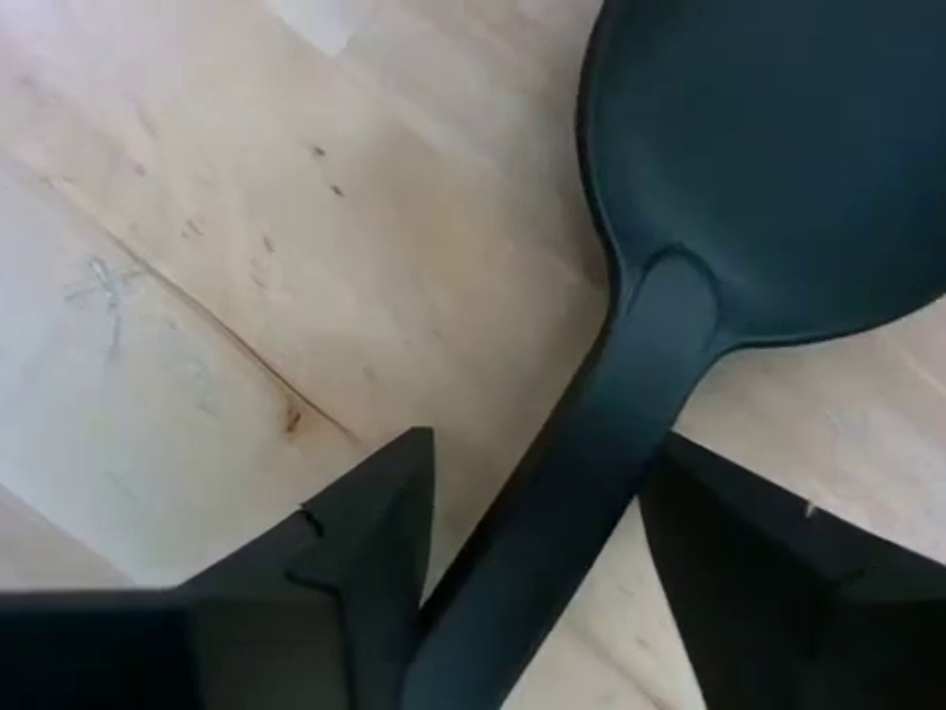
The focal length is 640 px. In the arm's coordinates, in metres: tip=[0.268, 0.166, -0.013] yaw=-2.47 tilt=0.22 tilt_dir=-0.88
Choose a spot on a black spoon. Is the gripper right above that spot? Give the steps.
Black spoon: at (832, 141)
Going straight down, the gripper lands at: (552, 461)
Offset right in the picture ≈ 0.040 m
Offset up in the picture ≈ 0.052 m
Picture right, in the arm's axes = (cos(yaw), sin(yaw)) = (cos(-2.47), sin(-2.47)) = (-0.783, -0.622)
Picture up, in the arm's axes = (-sin(yaw), cos(yaw)) = (0.622, -0.783)
Move = offset right × picture right + offset up × picture up = 0.040 × (-0.783, -0.622) + 0.052 × (0.622, -0.783) = (0.001, -0.066) m
New position = tip + move = (0.268, 0.166) + (0.001, -0.066) = (0.269, 0.100) m
Length of the move = √(0.001² + (-0.066)²) = 0.066 m
Lined up (within 0.02 m)? 0.066 ≥ 0.02, so no
